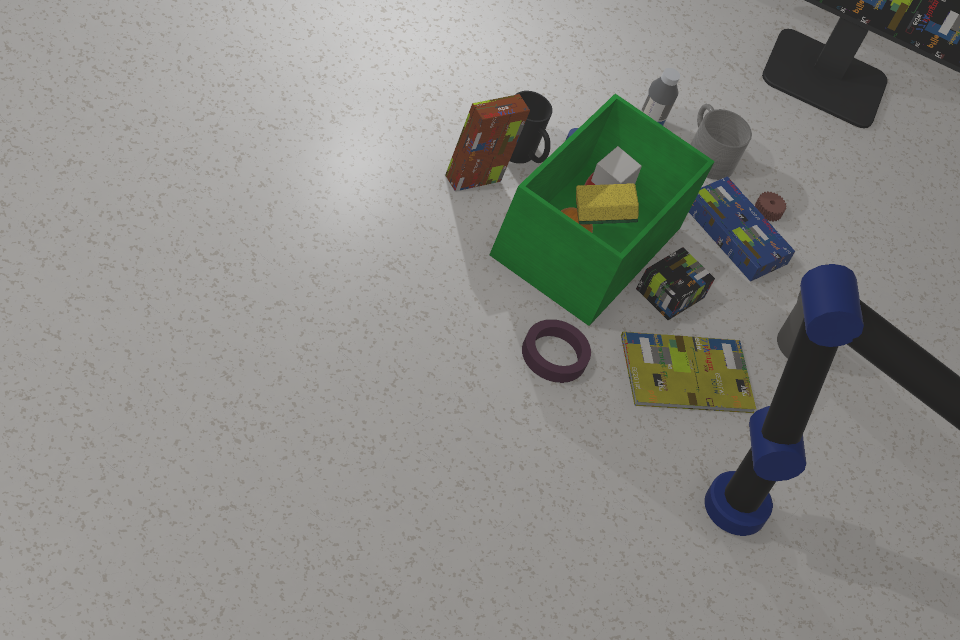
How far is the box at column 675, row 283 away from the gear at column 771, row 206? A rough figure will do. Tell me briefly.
It comes to 32 centimetres.
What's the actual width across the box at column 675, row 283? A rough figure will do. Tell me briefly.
roughly 11 centimetres
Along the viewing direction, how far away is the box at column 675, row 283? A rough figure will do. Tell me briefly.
Depth: 345 centimetres.
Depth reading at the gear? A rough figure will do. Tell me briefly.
Estimated at 367 centimetres.
